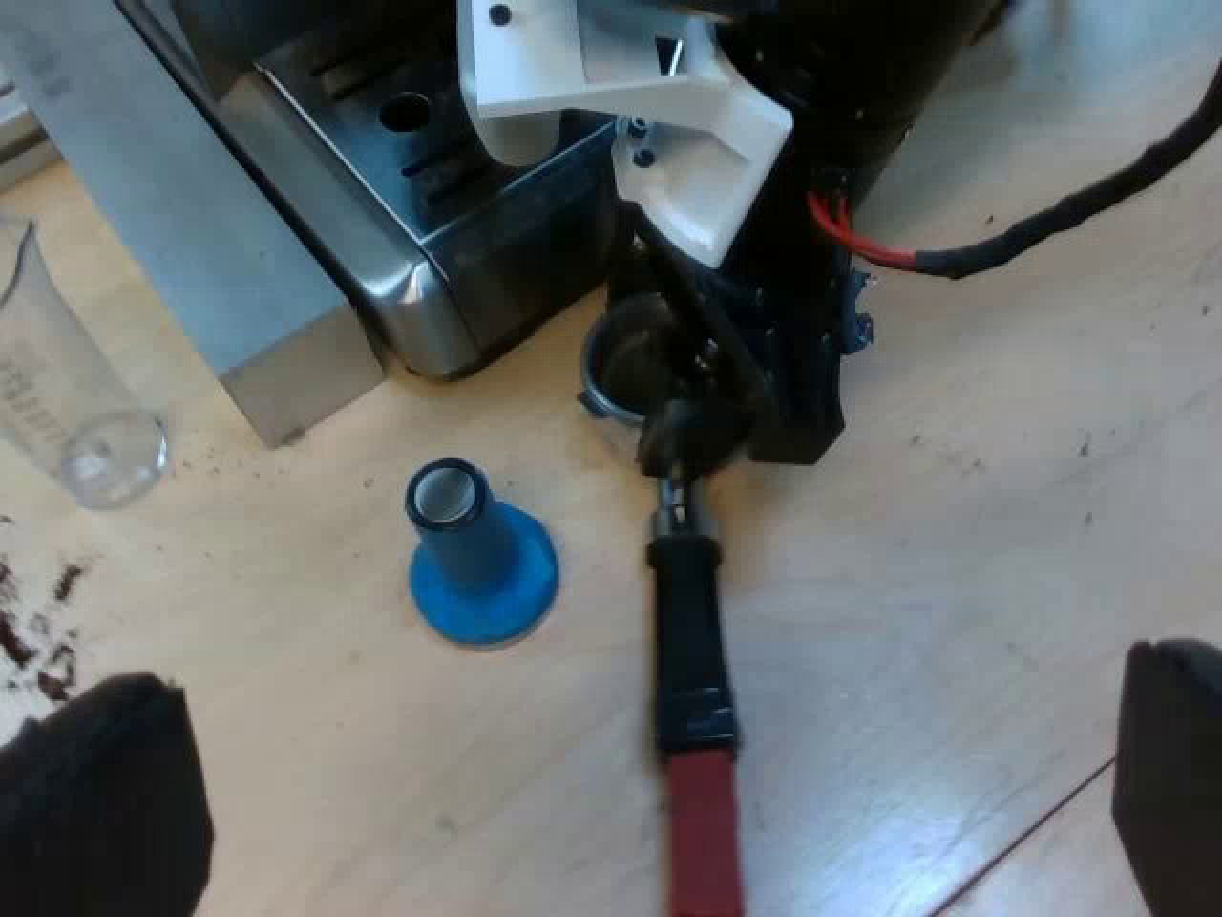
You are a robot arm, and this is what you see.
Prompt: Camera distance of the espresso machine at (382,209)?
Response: Somewhere near 406 millimeters.

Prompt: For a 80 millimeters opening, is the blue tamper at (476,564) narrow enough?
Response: yep

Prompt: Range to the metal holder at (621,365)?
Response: Depth: 401 millimeters.

